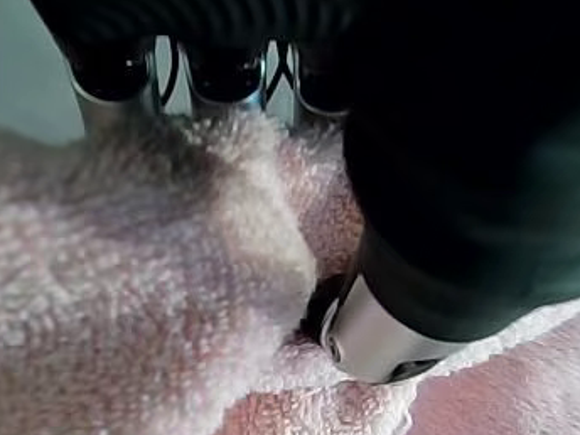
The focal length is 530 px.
sensor-to-point (504, 245) distance (centimeters): 6
farther of point (437, 339) and point (206, 5): point (437, 339)
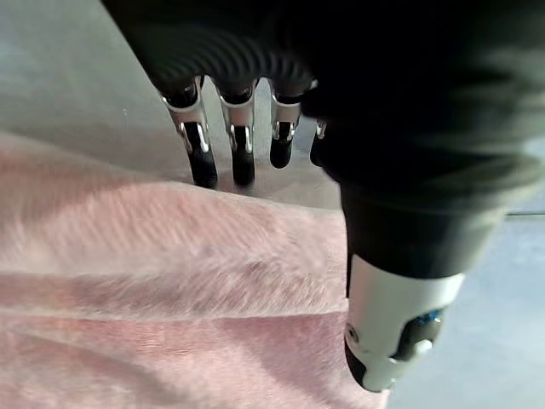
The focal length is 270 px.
sensor-to-point (147, 19) distance (centimeters): 6
farther of point (393, 202) and point (180, 89): point (180, 89)
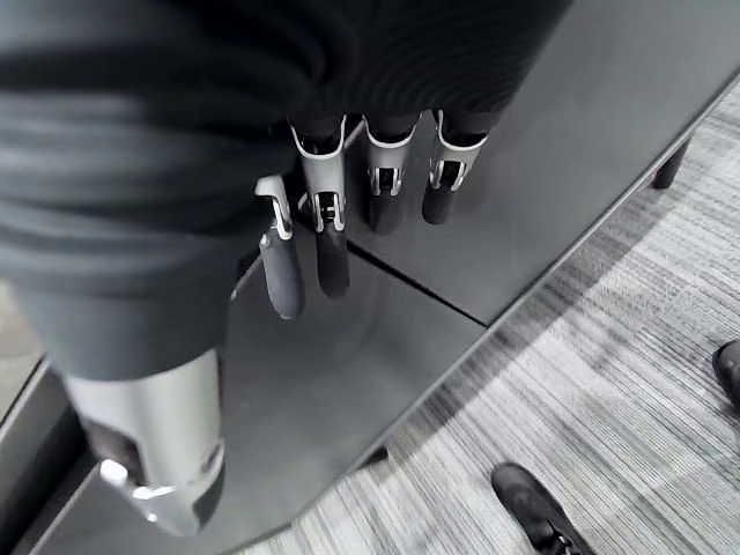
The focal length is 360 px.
sensor-to-point (416, 111) distance (centimeters): 8
farther of point (30, 474) and point (555, 494): point (555, 494)
